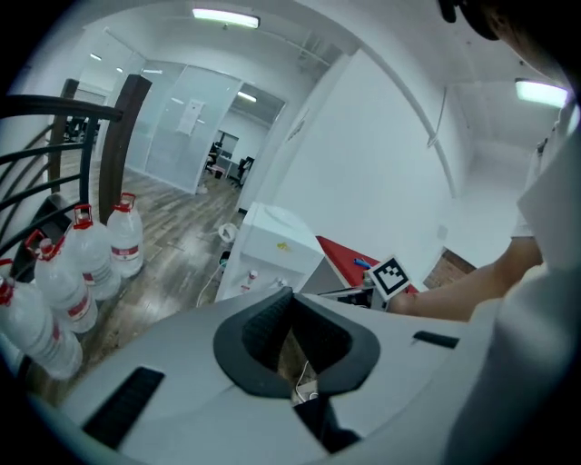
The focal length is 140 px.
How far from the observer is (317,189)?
842 millimetres

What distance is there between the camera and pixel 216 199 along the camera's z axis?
9.223 ft

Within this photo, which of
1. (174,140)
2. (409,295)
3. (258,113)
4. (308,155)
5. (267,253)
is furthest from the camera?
(258,113)

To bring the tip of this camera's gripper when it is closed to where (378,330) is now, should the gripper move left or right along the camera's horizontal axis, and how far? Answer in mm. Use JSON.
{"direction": "right", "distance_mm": 33}

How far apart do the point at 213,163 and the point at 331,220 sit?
5265 mm

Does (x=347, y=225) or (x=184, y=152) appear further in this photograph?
(x=184, y=152)

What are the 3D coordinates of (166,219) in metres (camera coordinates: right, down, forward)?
(-1.541, -0.138, 1.394)

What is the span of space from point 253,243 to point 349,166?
79.4 centimetres

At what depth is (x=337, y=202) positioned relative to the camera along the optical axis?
35.69 inches

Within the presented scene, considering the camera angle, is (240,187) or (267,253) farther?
(240,187)

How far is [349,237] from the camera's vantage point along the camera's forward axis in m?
1.06

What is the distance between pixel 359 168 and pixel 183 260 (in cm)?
162.8

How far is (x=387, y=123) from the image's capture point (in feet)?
2.38

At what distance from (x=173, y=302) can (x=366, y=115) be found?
71.39 inches

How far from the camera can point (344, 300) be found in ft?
0.81

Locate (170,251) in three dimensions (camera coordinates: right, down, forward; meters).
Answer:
(-1.131, 0.199, 1.064)

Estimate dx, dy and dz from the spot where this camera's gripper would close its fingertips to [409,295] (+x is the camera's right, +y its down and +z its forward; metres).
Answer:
(0.226, 0.074, 0.092)

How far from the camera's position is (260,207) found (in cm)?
53.5

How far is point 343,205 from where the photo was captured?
3.044ft

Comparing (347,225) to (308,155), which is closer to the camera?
(308,155)

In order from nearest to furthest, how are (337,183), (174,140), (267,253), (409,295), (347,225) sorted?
(409,295) < (267,253) < (337,183) < (347,225) < (174,140)

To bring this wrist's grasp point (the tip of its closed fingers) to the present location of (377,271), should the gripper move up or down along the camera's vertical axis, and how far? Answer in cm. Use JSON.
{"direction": "down", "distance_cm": 2.3}

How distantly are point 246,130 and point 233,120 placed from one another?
0.63 metres

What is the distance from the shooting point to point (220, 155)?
181.52 inches

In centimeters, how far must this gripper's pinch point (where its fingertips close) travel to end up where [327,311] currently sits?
3.9

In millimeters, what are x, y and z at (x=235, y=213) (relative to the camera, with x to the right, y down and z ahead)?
(-1060, -326, 2615)

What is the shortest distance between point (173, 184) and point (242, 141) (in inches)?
129.77
